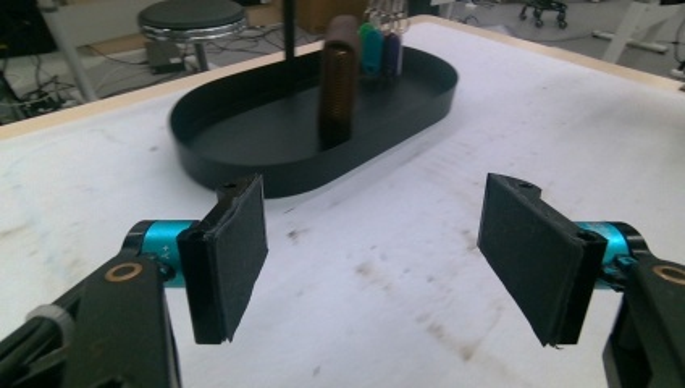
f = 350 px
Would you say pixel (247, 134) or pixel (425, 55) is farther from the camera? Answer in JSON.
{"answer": "pixel (425, 55)"}
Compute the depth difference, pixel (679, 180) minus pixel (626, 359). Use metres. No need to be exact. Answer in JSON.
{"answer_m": 0.22}
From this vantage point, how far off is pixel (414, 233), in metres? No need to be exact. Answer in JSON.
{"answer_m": 0.23}
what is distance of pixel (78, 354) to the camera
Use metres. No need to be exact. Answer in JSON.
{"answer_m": 0.05}
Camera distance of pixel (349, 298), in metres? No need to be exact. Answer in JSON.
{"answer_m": 0.19}
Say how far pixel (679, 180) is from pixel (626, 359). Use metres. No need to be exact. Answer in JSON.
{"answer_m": 0.32}
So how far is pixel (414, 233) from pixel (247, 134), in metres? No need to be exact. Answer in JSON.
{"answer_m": 0.17}
